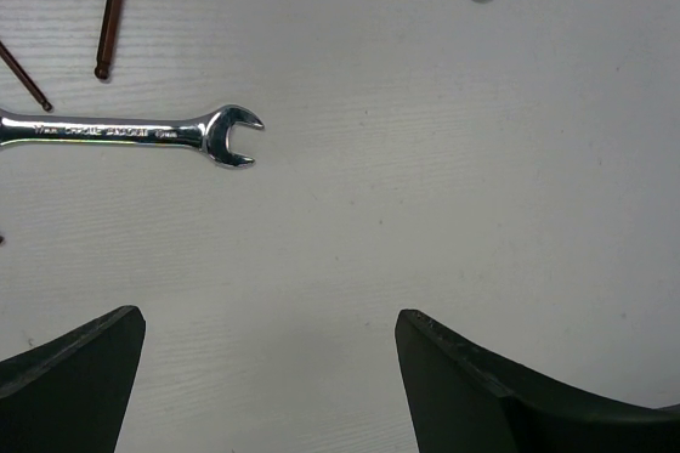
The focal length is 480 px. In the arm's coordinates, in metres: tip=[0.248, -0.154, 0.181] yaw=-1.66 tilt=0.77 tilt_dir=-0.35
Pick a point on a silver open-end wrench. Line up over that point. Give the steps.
Silver open-end wrench: at (103, 129)
Where the gripper would land: (216, 254)
Error right in the picture ≈ -0.066 m
Error up in the picture ≈ 0.076 m
Picture right, in the arm's axes = (cos(yaw), sin(yaw)) = (cos(-1.66), sin(-1.66)) = (-0.089, -0.996)
Picture up, in the arm's axes = (-sin(yaw), cos(yaw)) = (0.996, -0.089)
Move = error right * picture right + error up * picture up = -0.066 * (-0.089, -0.996) + 0.076 * (0.996, -0.089) = (0.082, 0.059) m
Target = tip + move = (0.248, -0.154) + (0.082, 0.059) = (0.330, -0.095) m
Length of the move = sqrt(0.082^2 + 0.059^2) = 0.101 m
Already lined up (within 0.02 m)? 0.101 >= 0.02, so no
